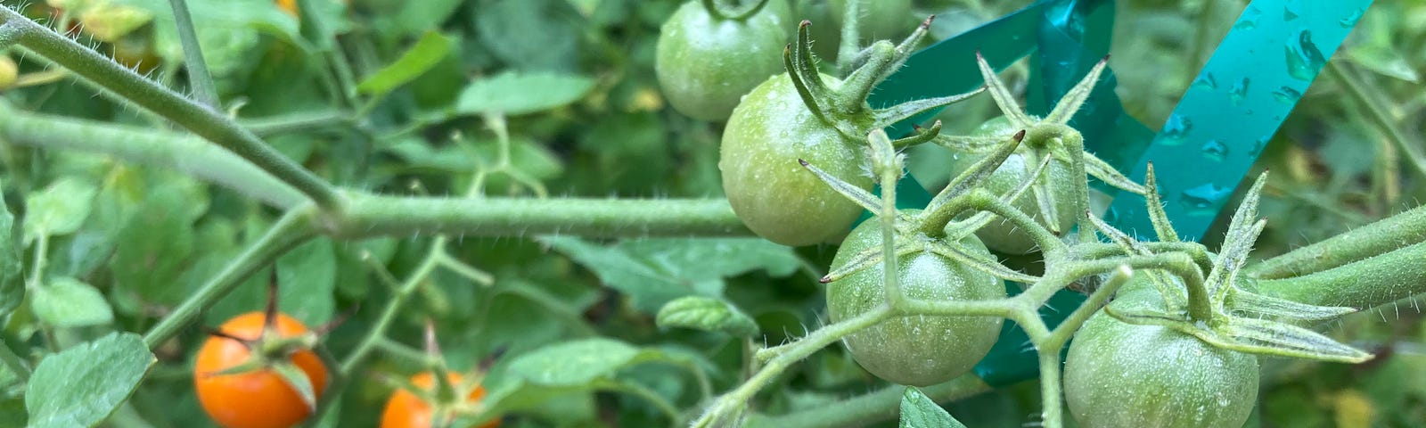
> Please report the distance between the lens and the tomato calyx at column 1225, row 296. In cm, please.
around 16.6 centimeters
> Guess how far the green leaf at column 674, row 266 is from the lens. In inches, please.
around 11.1 inches
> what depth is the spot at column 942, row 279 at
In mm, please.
around 173 millimeters
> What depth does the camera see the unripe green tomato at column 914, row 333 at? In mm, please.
around 174 millimeters
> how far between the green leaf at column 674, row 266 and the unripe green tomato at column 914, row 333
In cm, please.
around 11.4 centimeters
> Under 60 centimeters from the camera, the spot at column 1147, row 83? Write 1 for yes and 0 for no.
1
